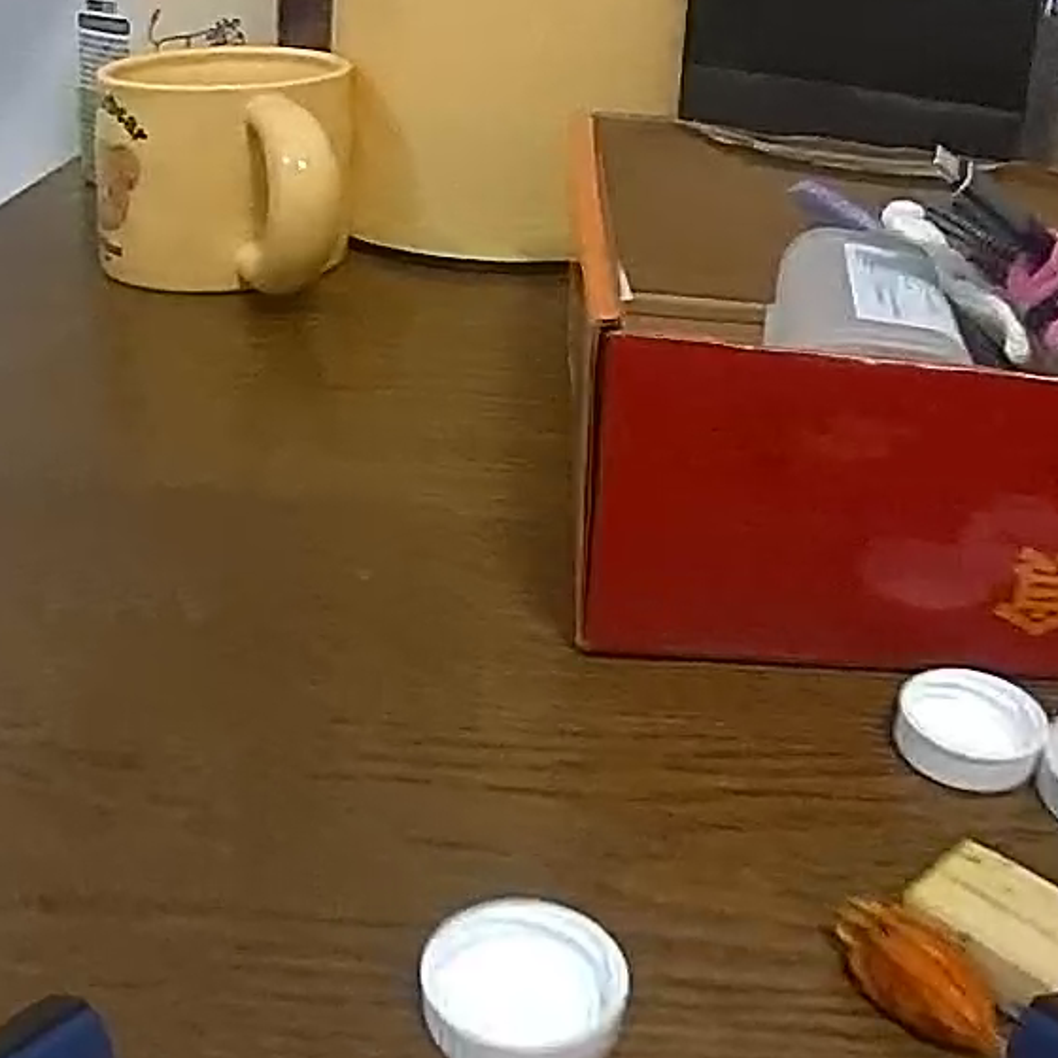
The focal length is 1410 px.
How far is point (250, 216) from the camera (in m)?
0.46
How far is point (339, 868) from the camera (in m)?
0.23
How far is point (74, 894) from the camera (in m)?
0.22
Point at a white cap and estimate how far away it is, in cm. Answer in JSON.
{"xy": [526, 979], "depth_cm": 20.1}
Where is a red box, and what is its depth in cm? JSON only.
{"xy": [819, 511], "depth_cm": 27.0}
